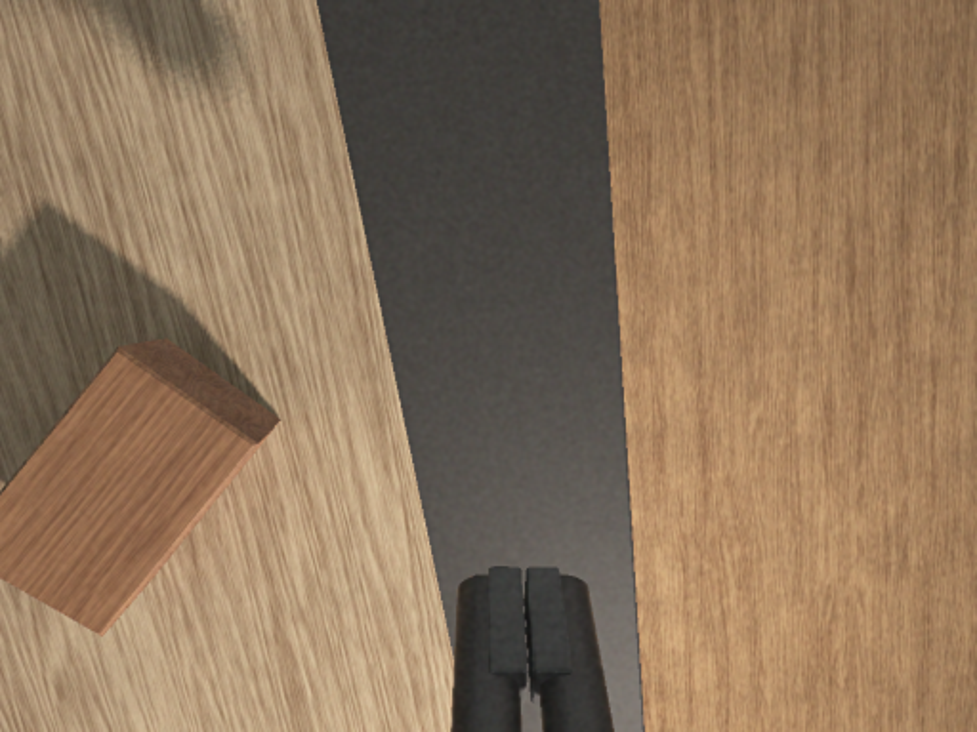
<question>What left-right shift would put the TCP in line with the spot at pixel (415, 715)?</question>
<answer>41 millimetres to the left</answer>
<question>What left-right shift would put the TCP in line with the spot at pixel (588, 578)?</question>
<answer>39 millimetres to the right</answer>
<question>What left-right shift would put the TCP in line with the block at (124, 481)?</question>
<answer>127 millimetres to the left</answer>
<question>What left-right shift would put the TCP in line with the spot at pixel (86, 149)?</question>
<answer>155 millimetres to the left</answer>
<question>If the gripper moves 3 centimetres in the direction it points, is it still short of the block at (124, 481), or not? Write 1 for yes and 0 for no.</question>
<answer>1</answer>
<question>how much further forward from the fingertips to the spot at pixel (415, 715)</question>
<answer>~44 millimetres</answer>
